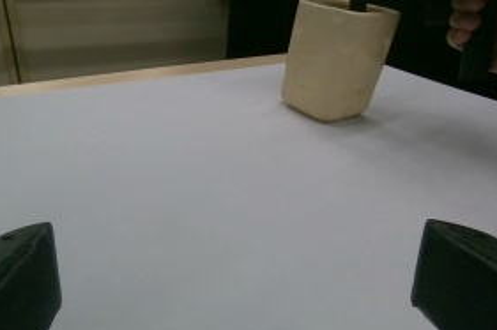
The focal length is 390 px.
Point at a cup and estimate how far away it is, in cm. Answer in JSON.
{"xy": [335, 57], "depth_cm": 37.0}
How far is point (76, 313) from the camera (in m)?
0.191
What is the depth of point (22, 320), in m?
0.074
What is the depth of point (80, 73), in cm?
154.7
